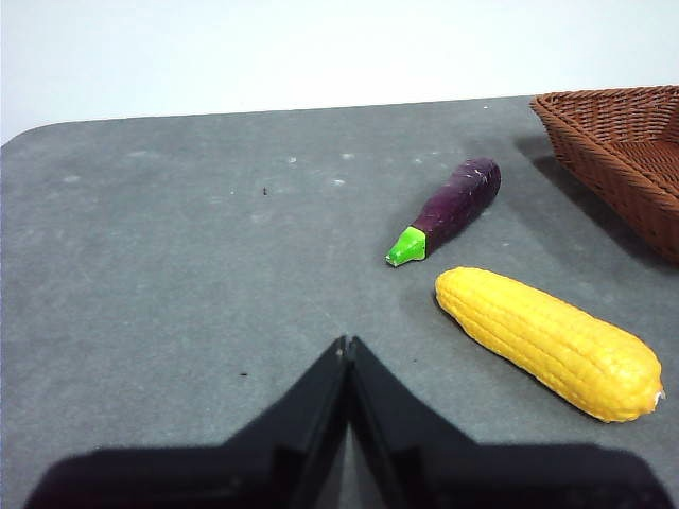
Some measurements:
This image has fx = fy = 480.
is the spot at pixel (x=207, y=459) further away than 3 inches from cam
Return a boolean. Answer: false
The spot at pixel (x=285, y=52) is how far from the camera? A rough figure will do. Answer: 27 inches
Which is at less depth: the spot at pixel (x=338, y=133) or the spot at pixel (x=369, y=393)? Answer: the spot at pixel (x=369, y=393)
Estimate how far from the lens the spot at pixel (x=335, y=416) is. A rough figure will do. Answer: 4 inches
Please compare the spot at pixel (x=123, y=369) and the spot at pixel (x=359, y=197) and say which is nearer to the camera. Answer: the spot at pixel (x=123, y=369)
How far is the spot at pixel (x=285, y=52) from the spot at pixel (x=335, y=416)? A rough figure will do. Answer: 26 inches
